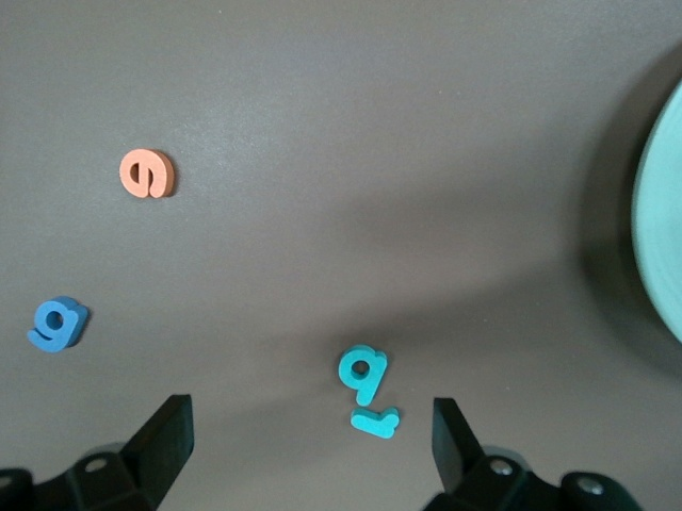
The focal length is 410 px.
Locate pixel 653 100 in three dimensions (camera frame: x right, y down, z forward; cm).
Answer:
(14.9, -7.6, 19.7)

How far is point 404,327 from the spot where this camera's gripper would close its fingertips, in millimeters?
81

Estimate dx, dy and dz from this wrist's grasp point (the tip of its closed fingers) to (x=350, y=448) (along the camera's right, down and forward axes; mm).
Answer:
(15, 55, 82)

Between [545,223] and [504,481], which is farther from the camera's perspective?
[545,223]

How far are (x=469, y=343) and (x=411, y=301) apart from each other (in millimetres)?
40

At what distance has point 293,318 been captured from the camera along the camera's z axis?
0.761ft

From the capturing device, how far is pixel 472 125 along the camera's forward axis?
205mm

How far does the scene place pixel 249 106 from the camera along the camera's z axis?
210 mm

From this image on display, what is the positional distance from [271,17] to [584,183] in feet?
0.580

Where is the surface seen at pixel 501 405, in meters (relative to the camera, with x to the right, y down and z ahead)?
(0.090, 0.084, 0.234)

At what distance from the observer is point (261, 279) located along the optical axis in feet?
0.749

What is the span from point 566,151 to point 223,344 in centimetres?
21.1

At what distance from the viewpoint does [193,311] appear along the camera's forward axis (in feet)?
0.771

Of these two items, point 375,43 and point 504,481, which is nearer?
point 504,481

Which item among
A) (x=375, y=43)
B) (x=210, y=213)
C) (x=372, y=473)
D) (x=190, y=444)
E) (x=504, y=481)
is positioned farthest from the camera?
(x=372, y=473)

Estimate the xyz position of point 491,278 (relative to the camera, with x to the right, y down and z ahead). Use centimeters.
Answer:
(7.9, 1.1, 22.0)

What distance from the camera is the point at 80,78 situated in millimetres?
213

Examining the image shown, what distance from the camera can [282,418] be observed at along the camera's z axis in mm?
245

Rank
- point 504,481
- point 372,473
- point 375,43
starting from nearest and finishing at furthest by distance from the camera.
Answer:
point 504,481
point 375,43
point 372,473

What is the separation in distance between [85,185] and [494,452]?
278mm

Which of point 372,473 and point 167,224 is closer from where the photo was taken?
point 167,224

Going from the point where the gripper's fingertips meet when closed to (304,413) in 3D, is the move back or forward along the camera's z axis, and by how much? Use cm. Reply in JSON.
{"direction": "forward", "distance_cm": 8.0}

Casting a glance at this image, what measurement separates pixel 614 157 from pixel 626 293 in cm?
7.2

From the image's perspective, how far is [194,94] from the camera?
8.31 inches

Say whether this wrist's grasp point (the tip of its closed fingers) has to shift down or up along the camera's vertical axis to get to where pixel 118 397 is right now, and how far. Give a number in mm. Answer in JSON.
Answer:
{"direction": "down", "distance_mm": 26}

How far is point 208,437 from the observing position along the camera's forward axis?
0.251 meters
